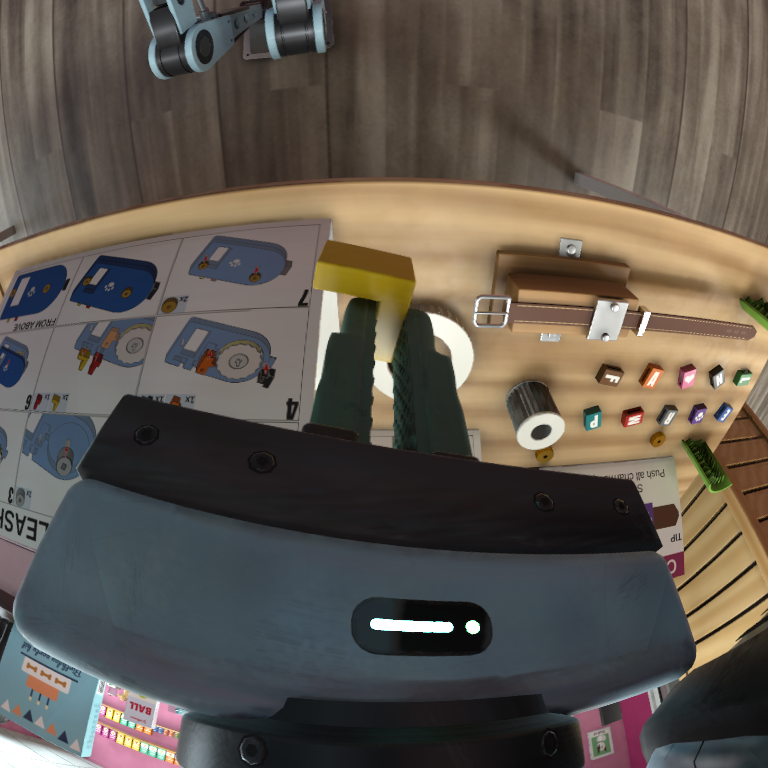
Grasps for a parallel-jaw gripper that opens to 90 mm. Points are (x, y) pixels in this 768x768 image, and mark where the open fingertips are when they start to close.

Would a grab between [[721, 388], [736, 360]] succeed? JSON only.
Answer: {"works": false, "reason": "misses"}

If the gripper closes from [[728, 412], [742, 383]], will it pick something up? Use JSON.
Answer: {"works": false, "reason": "misses"}

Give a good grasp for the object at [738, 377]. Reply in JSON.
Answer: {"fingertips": [[732, 391], [746, 358]]}

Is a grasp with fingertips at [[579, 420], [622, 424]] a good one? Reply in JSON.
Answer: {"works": false, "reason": "slips"}

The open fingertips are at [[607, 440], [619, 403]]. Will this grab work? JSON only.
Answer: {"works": false, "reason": "misses"}

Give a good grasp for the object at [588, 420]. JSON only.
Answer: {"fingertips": [[575, 421], [605, 412]]}

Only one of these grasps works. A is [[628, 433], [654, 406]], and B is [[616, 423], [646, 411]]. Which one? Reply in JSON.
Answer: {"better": "B", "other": "misses"}

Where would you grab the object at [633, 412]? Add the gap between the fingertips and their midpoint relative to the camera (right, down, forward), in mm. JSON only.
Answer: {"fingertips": [[617, 428], [644, 400]], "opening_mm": 57, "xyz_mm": [339, 42, 460]}

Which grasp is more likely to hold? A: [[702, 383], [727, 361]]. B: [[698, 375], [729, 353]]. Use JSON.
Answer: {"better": "A", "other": "misses"}

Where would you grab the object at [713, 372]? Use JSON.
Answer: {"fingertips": [[704, 383], [725, 368]]}

